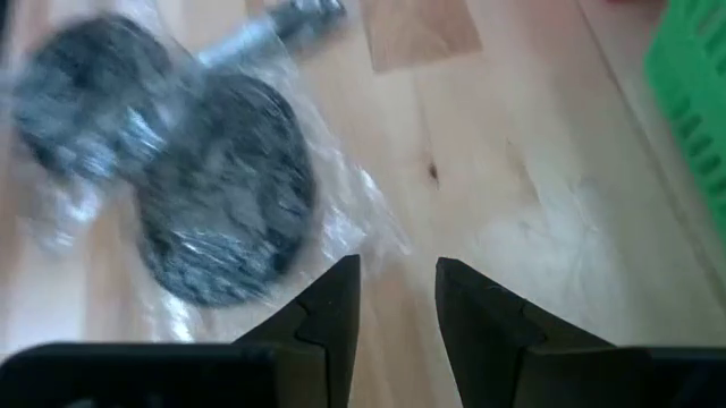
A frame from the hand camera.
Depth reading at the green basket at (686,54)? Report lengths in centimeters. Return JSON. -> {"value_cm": 11.3}
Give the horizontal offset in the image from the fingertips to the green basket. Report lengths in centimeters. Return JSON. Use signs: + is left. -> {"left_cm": -9.0}
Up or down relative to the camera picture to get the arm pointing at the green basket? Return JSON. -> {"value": "up"}
